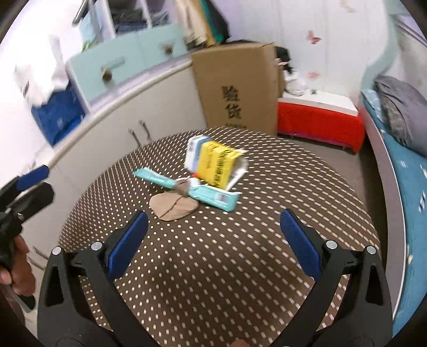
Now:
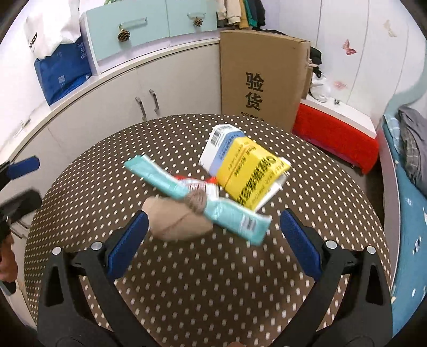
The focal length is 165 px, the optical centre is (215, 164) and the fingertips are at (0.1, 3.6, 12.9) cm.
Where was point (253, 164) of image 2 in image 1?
[216, 157]
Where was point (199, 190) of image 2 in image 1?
[184, 181]
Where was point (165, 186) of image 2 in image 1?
[160, 181]
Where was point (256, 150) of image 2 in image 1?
[217, 148]
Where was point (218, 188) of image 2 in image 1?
[199, 180]
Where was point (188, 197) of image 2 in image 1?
[176, 185]
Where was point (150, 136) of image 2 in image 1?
[147, 156]
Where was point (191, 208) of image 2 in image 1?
[181, 194]
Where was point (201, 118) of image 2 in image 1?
[183, 135]
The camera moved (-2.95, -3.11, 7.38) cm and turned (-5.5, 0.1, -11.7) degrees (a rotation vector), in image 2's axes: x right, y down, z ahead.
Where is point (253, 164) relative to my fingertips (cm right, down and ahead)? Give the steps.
In image 1: (216, 157)
Lens distortion: small
Without the rotation = (216, 157) rotated by (5.5, -0.1, 11.7) degrees = (219, 141)
Parallax in x = 219 − 253 = -34 px
Pixels from centre = 219 − 215 = 4 px
Depth = (focal length × move right − pixels from centre × move ahead) ÷ parallax = (165 × (-2.95) − 4 × 7.38) ÷ (-34) = (-486.75 − 29.52) ÷ (-34) = -516.27 ÷ (-34) = 15.2 cm
Right of the camera = (x − centre x) × depth ÷ focal length = (253 − 215) × 15.2 ÷ 165 = 3.5 cm
Down from the camera = (y − centre y) × depth ÷ focal length = (164 − 164) × 15.2 ÷ 165 = 0.0 cm
Offset = (right, down, depth) − fingertips = (3.5, 0.0, 15.2) − (0.1, 3.6, 12.9) = (3.4, -3.6, 2.3) cm
Between the fingers? no
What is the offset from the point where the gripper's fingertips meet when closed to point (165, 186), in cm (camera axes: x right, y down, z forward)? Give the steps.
In image 1: (160, 181)
Lens distortion: small
Without the rotation = (160, 181) rotated by (5.5, -0.1, 11.7) degrees = (159, 154)
Parallax in y = 154 − 186 = -32 px
Pixels from centre = 154 − 164 = -10 px
Depth = (focal length × move down − pixels from centre × move ahead) ÷ parallax = (165 × (-3.11) − (-10) × 7.38) ÷ (-32) = (-513.15 − (-73.8)) ÷ (-32) = -439.35 ÷ (-32) = 13.7 cm
Right of the camera ≈ -4.3 cm
Down from the camera ≈ 1.9 cm
Offset = (right, down, depth) − fingertips = (-4.3, 1.9, 13.7) − (0.1, 3.6, 12.9) = (-4.4, -1.7, 0.8) cm
Between the fingers? maybe
